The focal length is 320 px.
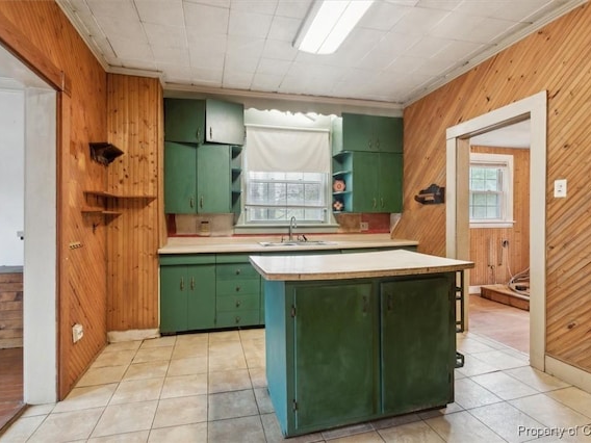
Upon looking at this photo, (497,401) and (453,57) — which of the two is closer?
(497,401)

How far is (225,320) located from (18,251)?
2365mm

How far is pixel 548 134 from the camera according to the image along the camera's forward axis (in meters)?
2.53

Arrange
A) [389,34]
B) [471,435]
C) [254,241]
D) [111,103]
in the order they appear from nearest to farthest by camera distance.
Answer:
[471,435]
[389,34]
[111,103]
[254,241]

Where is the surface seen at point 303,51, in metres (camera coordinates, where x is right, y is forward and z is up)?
(0.07, 3.03, 1.60)

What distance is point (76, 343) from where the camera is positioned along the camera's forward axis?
99.8 inches

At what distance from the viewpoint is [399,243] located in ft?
13.5

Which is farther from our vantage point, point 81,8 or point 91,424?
point 81,8

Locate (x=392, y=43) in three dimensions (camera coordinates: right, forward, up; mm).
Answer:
(873, 2888, 1601)

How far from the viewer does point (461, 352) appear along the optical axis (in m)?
3.06

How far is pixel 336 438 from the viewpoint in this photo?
1880 mm

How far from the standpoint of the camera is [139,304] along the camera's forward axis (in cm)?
340

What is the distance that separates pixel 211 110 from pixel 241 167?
0.81 metres

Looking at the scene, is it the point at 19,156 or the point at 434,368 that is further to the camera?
the point at 19,156

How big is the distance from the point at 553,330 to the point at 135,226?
390 centimetres

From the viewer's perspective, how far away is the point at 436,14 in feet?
8.09

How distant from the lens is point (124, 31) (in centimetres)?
268

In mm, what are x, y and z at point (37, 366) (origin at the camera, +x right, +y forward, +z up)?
(-1784, 2239, -1006)

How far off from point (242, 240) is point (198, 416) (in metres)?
2.38

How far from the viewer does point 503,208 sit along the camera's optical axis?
18.5 ft

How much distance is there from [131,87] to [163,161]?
0.80 meters

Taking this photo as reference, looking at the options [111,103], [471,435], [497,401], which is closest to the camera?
[471,435]

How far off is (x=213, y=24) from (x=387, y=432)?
317cm
